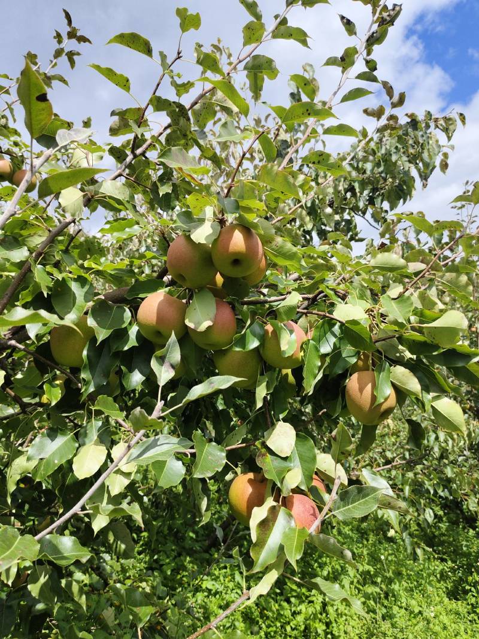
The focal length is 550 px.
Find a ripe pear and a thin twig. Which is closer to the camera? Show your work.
Ripe pear: at (161, 317), depth ≈ 74.2 cm
Thin twig: at (91, 490), depth ≈ 56.7 cm
Comparison: 56.7 < 74.2
Answer: thin twig
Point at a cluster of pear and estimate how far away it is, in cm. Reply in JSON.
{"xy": [223, 327], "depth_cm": 74.6}
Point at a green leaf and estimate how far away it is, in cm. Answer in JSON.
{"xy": [34, 102], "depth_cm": 51.9}
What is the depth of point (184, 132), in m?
0.81
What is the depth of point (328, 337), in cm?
78.2
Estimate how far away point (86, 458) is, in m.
0.67
